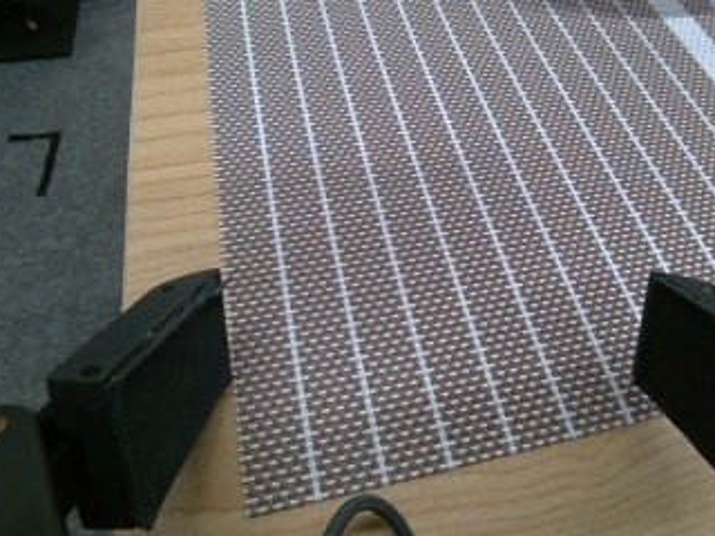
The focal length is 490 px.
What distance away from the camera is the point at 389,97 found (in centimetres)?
14.2

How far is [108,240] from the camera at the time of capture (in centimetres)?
85.3

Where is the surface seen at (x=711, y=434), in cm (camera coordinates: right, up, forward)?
(5.4, -2.5, 6.9)

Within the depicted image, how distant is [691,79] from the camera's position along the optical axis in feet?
0.478

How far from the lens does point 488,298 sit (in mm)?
111

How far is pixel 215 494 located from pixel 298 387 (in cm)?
2.5

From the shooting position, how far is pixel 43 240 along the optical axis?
85.4cm

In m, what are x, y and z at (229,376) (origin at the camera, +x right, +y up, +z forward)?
(-0.026, -0.022, 0.102)

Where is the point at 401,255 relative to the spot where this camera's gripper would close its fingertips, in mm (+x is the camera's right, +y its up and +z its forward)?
(-6, 10, 4)

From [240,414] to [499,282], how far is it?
64 millimetres

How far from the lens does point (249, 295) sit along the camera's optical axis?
112 millimetres

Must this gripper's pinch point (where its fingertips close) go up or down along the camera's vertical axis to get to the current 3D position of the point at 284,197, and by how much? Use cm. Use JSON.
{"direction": "up", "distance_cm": 2.5}

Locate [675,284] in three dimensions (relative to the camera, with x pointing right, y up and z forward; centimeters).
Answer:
(5.4, -0.3, 7.8)

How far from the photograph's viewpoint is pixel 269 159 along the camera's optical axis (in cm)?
13.1

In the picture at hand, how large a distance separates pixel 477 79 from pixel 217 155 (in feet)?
0.261

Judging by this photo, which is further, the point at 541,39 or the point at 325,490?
the point at 541,39

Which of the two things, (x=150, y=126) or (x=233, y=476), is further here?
(x=150, y=126)

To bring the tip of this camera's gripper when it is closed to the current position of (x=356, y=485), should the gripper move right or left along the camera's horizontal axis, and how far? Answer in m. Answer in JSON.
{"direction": "left", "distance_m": 0.017}

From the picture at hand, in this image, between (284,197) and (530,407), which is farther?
(284,197)

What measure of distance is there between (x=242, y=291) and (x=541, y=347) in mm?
69

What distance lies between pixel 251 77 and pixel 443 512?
4.98 inches

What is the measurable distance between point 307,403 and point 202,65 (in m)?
0.107

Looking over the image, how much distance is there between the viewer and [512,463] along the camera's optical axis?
0.094 metres

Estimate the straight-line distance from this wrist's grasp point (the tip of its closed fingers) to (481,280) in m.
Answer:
0.013

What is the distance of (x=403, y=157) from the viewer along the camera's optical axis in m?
0.131

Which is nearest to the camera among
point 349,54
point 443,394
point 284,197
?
point 443,394

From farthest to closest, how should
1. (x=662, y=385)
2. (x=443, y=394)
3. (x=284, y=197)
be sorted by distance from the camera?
(x=284, y=197), (x=443, y=394), (x=662, y=385)
